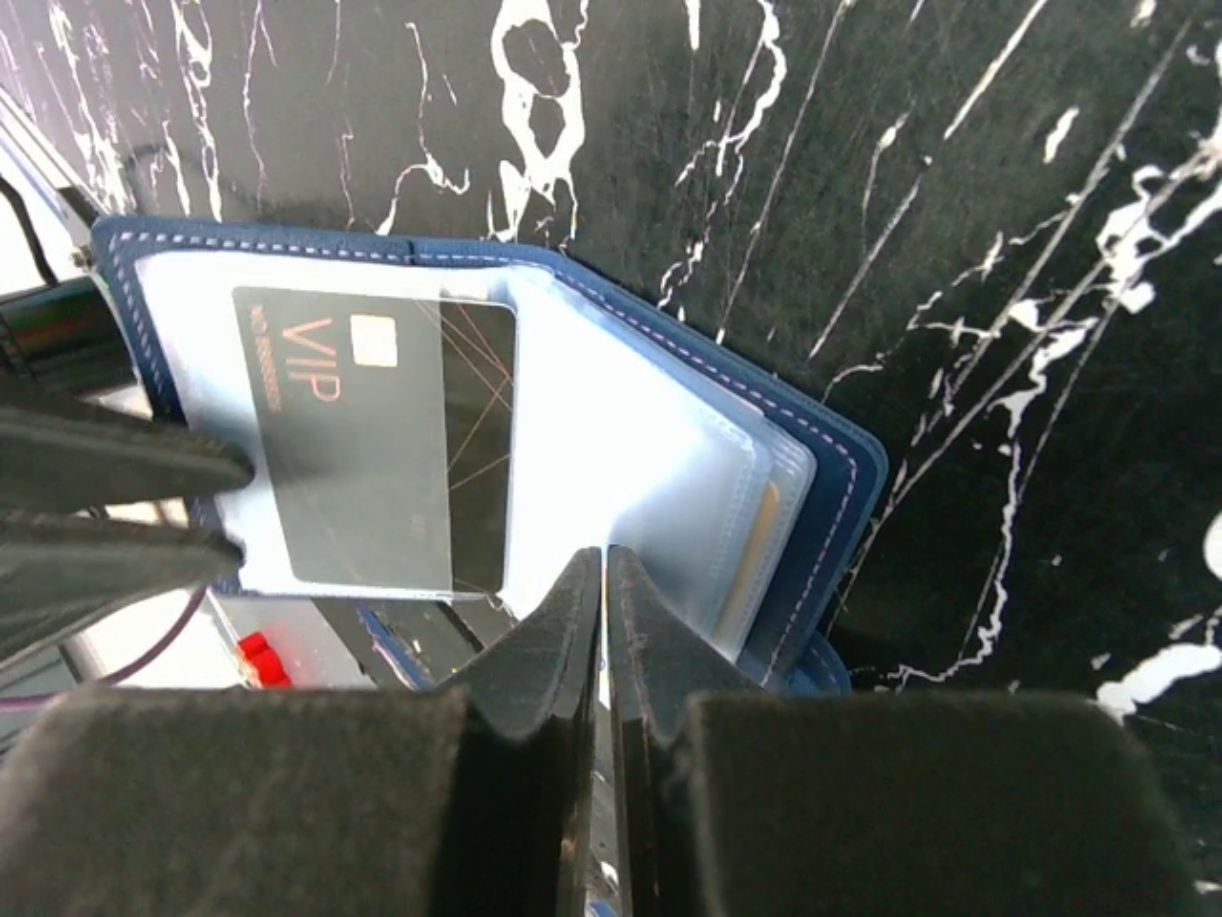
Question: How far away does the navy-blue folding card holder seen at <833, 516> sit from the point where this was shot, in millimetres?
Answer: ~115 millimetres

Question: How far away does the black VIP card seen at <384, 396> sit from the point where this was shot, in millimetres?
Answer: ~157 millimetres

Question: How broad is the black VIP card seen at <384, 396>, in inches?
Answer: ~2.1 inches

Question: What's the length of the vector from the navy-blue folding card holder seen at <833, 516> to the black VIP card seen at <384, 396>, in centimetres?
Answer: ~9.4 centimetres

